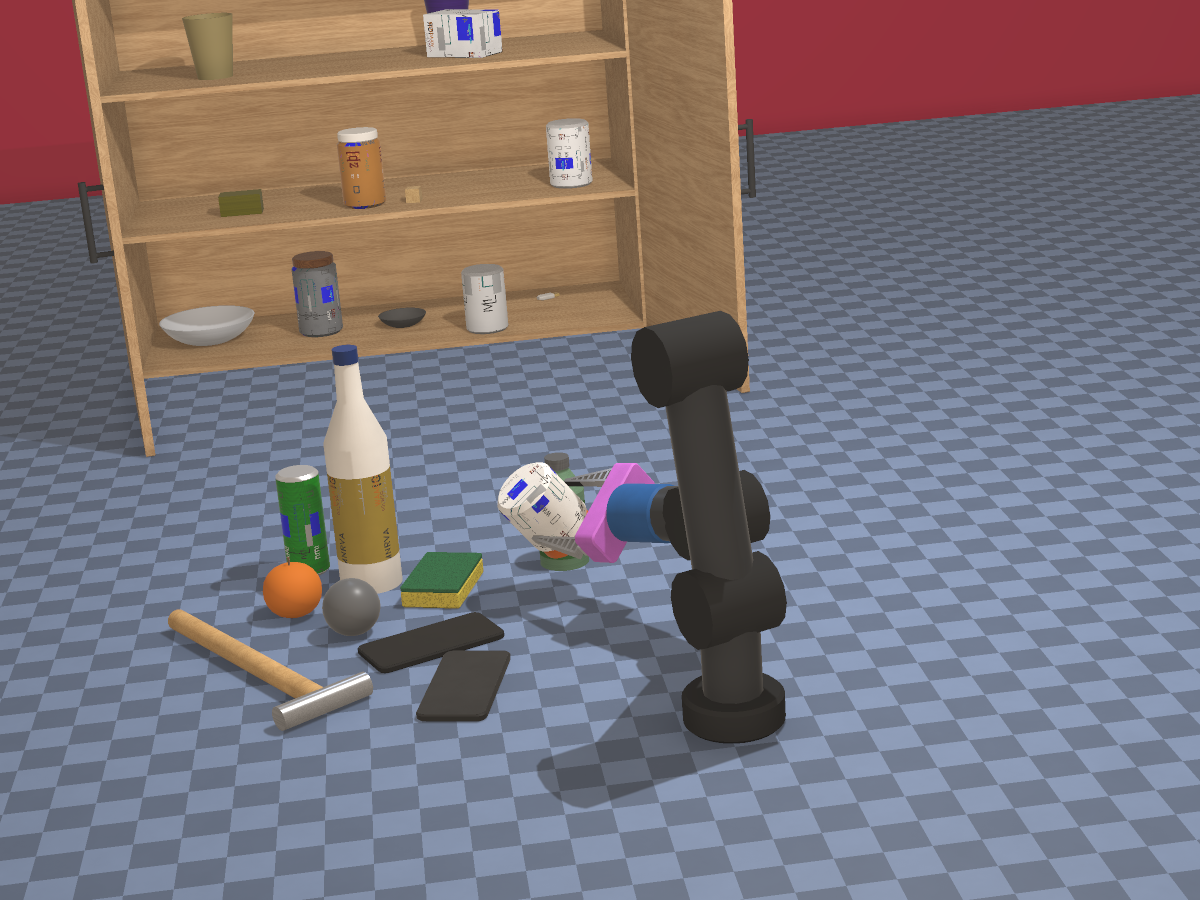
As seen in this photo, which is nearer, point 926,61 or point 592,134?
point 592,134

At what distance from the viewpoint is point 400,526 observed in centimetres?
254.4

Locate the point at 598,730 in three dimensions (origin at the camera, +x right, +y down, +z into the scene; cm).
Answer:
(-0.2, 28.6, 196.1)

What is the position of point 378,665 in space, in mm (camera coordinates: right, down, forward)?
(-245, 238, 2125)

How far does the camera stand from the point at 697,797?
182.0 cm

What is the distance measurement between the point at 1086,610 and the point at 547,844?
0.734m

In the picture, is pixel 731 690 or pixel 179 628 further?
pixel 179 628

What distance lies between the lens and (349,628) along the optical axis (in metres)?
2.194

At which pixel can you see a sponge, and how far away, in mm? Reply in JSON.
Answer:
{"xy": [442, 580], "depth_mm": 2293}

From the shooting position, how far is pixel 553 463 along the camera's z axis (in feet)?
7.653

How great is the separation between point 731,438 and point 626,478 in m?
0.303

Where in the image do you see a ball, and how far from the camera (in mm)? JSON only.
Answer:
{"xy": [351, 607], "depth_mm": 2186}

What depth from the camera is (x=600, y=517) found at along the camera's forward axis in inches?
84.25

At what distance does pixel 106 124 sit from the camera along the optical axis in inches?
125.07

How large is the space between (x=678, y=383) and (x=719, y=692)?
0.321 meters

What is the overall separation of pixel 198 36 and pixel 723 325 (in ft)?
5.410

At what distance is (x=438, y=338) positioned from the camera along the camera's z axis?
3.361 metres

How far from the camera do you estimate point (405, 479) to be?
2.716m

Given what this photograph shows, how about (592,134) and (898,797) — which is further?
(592,134)
